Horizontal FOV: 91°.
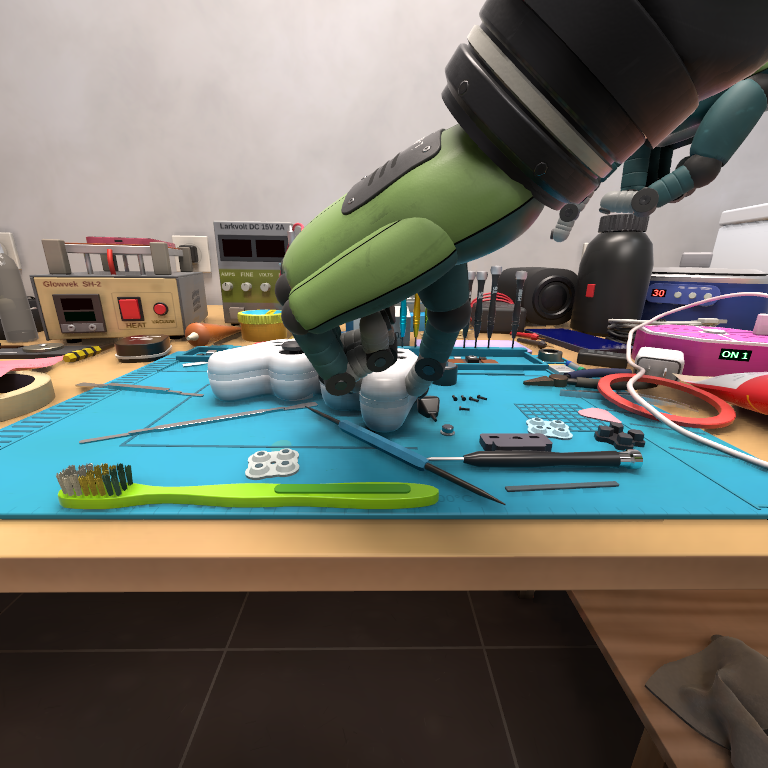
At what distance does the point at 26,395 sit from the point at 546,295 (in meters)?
0.69

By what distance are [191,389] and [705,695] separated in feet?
2.59

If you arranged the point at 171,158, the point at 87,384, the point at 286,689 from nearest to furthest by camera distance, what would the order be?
the point at 87,384
the point at 286,689
the point at 171,158

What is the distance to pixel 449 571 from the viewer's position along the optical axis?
0.470 feet

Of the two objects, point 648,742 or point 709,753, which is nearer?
point 709,753

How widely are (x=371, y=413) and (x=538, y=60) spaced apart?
173mm

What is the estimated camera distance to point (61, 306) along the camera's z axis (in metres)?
0.45

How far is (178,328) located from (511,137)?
511mm

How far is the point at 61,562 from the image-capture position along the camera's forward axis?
0.454 feet

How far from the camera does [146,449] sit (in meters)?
0.21

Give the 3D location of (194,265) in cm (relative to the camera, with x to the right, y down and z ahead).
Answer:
(-46.3, -28.9, 91.1)

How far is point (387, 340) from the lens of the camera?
16.0cm

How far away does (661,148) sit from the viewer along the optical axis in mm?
310

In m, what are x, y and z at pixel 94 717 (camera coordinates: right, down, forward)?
(-0.567, 0.653, 0.731)

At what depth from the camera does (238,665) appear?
2.721 feet

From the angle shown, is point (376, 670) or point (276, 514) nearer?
point (276, 514)

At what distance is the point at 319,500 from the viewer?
0.527ft

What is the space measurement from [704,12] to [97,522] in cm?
24.4

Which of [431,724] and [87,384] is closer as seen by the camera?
[87,384]

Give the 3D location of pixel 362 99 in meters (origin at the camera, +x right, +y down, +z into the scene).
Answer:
(-0.047, -0.626, 0.821)

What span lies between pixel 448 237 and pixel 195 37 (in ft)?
3.41

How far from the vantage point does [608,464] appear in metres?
0.19

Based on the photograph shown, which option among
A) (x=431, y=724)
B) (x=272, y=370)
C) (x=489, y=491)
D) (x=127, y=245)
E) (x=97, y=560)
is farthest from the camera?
(x=431, y=724)
